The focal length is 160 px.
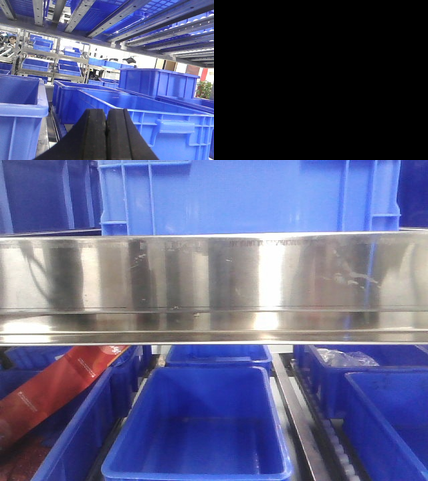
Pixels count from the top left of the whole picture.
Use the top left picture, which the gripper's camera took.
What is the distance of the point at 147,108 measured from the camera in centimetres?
72.1

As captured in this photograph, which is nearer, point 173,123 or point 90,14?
point 173,123

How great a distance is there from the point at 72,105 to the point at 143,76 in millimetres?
472

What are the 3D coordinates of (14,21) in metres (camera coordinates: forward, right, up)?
(0.966, -0.519, 0.300)

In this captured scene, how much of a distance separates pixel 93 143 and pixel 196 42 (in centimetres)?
111.8

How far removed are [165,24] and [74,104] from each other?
1.806ft

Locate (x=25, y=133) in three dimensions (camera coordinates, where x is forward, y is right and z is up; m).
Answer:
(0.256, -0.121, -0.095)

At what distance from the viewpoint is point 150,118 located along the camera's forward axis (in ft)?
1.219

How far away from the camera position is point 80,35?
108.6cm

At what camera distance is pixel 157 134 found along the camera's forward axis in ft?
1.252

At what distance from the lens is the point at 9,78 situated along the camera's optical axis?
605mm

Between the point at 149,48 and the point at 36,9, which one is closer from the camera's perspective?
the point at 36,9

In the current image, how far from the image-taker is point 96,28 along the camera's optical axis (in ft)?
2.962

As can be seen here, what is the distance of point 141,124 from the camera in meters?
0.361

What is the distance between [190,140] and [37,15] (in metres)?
0.822

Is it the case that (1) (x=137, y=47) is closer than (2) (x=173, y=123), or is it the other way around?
(2) (x=173, y=123)

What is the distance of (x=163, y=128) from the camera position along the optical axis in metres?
0.368

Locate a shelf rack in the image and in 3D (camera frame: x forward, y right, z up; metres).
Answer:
(107, 24), at (0.800, 0.022, 0.236)
